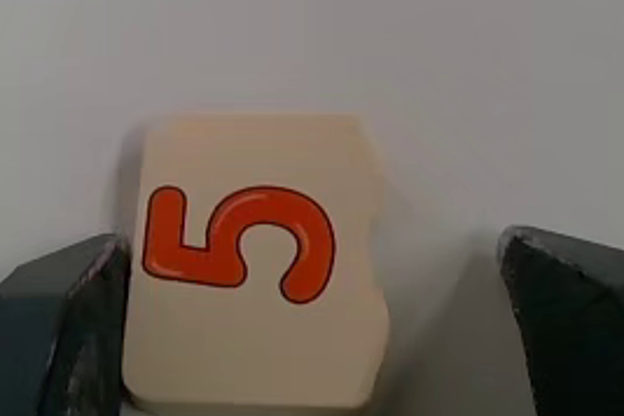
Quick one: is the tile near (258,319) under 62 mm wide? yep
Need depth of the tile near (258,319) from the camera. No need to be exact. 97 mm
